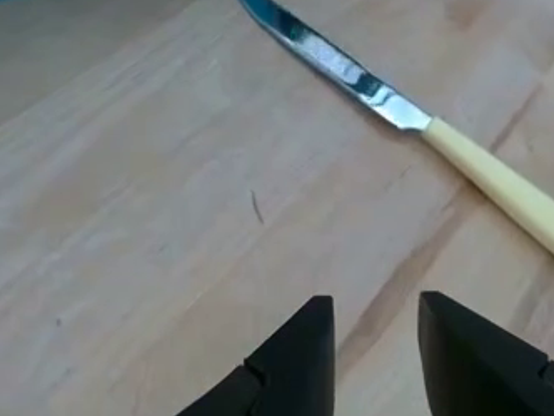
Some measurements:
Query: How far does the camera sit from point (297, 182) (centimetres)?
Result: 21.1
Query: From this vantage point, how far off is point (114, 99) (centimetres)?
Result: 20.9
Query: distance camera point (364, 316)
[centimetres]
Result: 19.4
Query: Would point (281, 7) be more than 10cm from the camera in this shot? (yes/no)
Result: Yes.
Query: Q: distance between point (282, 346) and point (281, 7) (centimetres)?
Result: 19.8
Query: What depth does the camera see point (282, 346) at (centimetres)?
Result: 8.0
